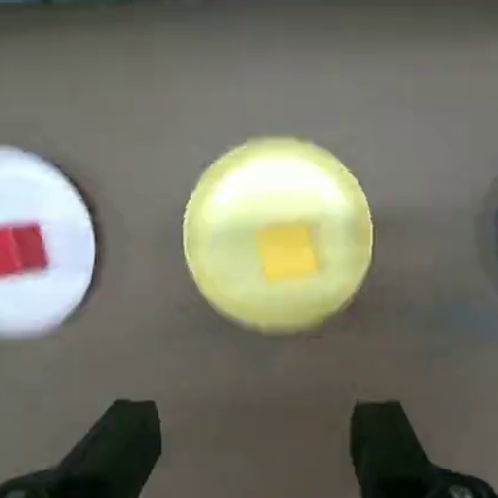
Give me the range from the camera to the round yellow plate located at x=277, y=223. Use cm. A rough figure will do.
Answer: ~44 centimeters
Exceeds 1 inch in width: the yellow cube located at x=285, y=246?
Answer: Yes
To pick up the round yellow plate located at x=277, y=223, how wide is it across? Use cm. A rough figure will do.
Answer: ~18 centimeters
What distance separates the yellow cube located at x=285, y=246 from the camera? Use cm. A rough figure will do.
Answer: ~42 centimeters
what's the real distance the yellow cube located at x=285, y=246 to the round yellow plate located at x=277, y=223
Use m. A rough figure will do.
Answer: ~0.03 meters
